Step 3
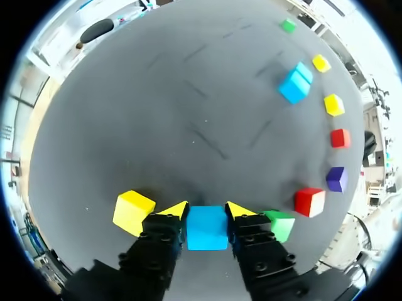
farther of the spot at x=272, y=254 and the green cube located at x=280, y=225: the green cube located at x=280, y=225
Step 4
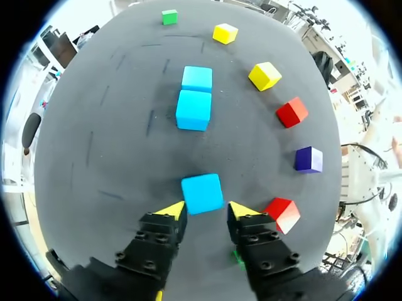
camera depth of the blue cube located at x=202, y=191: 10.3 cm
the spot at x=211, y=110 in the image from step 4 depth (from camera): 14.7 cm
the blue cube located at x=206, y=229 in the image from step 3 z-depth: 8.3 cm
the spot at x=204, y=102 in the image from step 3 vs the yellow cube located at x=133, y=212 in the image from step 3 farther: the spot at x=204, y=102 in the image from step 3
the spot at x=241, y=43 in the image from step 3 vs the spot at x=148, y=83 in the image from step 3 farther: the spot at x=241, y=43 in the image from step 3
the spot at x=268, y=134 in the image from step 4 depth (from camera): 15.4 cm
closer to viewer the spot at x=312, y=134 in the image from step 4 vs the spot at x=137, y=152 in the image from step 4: the spot at x=137, y=152 in the image from step 4
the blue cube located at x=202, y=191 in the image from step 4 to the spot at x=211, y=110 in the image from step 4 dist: 9.3 cm
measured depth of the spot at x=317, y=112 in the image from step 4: 18.3 cm
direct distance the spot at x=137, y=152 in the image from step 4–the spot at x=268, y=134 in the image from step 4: 15.7 cm
